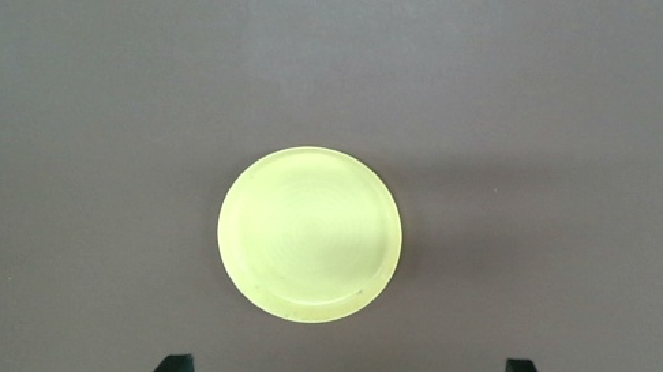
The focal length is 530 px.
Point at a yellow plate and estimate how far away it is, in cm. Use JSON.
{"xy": [307, 235], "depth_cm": 55.0}
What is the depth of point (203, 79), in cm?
52.1
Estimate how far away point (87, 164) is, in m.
0.534
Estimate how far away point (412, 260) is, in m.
0.559
